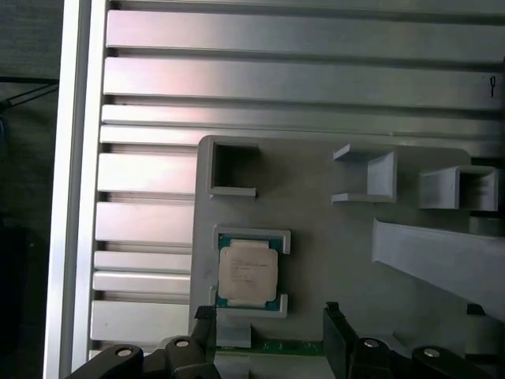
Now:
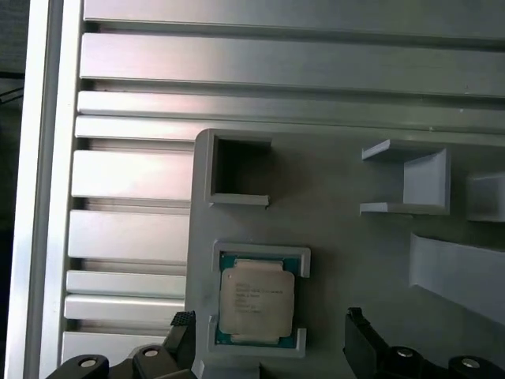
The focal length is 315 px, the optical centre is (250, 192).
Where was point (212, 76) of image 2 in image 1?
[211, 92]
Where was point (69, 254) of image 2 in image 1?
[96, 238]
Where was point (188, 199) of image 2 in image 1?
[193, 192]
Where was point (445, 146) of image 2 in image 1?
[394, 149]
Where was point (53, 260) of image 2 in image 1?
[83, 243]
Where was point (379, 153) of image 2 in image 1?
[344, 155]
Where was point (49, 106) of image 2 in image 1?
[78, 118]
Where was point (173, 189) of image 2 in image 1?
[181, 184]
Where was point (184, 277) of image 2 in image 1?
[190, 256]
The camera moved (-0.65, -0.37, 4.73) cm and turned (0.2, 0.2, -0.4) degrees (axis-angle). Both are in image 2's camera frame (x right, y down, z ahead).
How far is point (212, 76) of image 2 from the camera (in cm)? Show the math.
Same point in image 1: (211, 92)
Lens distortion: small
Without the rotation = (211, 92) rotated by (-0.2, -0.2, 0.4) degrees = (211, 93)
Parallax in y = 93 - 76 = 17 px
Pixels from centre = 93 - 192 = -99 px
Depth = (focal length × move down - pixels from centre × move ahead) / parallax = (315 × (-0.37) - (-99) × 4.73) / 17 = (-116.55 - (-468.27)) / 17 = 351.72 / 17 = 20.7 cm
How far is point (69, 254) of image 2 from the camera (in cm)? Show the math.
Same point in image 1: (96, 238)
Lens distortion: small
Without the rotation = (96, 238) rotated by (-0.2, -0.2, 0.4) degrees = (94, 238)
Parallax in x = 94 - 69 = 25 px
Pixels from centre = 94 - 250 = -156 px
Depth = (focal length × move right - pixels from centre × move ahead) / parallax = (315 × (-0.65) - (-156) × 4.73) / 25 = (-204.75 - (-737.88)) / 25 = 533.13 / 25 = 21.3 cm
